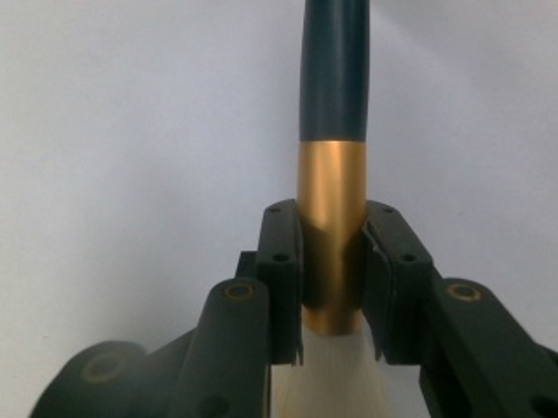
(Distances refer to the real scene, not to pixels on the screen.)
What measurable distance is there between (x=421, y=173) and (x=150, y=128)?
0.111 meters

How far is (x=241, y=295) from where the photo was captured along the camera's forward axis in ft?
0.228

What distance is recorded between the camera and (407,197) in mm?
141

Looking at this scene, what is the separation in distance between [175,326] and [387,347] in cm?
9.8

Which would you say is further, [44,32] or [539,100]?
[44,32]

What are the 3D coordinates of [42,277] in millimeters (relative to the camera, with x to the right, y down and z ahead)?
(-98, 29, 160)

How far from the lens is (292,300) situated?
2.86 inches

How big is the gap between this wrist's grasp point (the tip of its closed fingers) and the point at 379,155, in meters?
0.050

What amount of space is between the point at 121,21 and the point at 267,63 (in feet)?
0.232

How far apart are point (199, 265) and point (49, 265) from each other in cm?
6.5

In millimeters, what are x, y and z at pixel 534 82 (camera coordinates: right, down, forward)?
(97, -48, 139)

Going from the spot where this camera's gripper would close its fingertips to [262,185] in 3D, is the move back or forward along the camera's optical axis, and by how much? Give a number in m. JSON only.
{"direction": "forward", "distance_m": 0.038}

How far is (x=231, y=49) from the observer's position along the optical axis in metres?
0.160

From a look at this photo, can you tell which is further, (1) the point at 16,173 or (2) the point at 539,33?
(1) the point at 16,173

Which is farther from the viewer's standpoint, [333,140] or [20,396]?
[20,396]

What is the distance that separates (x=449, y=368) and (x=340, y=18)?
67 mm

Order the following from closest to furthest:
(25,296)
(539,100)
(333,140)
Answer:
(333,140) < (539,100) < (25,296)

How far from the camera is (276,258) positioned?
7.5 cm

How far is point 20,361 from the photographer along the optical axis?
15.6 centimetres

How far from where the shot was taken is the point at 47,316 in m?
0.157

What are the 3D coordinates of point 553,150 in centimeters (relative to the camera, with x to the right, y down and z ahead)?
(10.1, -2.2, 13.5)

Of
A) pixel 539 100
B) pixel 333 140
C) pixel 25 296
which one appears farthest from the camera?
pixel 25 296

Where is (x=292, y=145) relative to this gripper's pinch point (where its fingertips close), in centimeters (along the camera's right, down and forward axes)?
(-0.8, -3.4, 3.8)

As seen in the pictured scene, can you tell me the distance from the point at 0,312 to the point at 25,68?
108 millimetres

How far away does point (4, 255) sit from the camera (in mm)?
164

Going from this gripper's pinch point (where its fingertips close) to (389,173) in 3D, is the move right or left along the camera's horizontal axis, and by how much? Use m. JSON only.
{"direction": "right", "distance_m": 0.029}

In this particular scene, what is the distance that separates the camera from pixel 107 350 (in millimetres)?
62
